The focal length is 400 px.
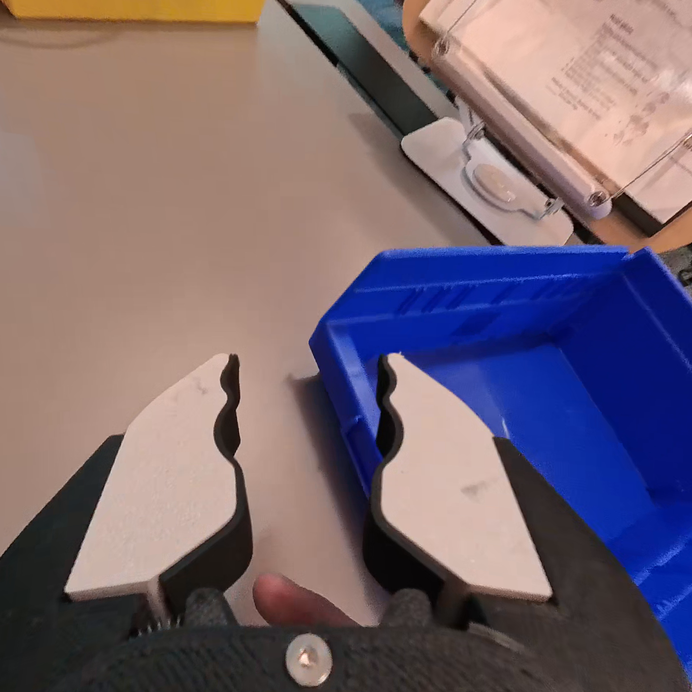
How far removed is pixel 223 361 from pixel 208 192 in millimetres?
256

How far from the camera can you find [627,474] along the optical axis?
14.17 inches

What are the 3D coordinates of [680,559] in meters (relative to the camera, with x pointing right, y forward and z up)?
(0.199, 0.247, -0.130)

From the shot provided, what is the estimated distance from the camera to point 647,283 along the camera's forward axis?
14.12 inches

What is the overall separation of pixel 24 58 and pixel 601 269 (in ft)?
1.609

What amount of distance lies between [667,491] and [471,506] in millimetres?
383

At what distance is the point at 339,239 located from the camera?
366 millimetres

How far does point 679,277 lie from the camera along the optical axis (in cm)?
249.7

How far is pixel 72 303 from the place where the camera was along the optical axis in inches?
8.97

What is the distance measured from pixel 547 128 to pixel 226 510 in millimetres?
422

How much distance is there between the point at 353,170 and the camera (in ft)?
1.412

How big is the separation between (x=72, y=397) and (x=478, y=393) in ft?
0.951

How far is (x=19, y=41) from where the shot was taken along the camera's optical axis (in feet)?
1.056

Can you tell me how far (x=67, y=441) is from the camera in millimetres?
188

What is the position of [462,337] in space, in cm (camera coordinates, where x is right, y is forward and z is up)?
(9.4, 34.4, 0.4)

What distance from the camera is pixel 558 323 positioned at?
0.416 meters

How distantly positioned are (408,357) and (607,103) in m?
0.264

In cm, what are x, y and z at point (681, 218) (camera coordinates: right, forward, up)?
(26.8, 36.3, 9.9)
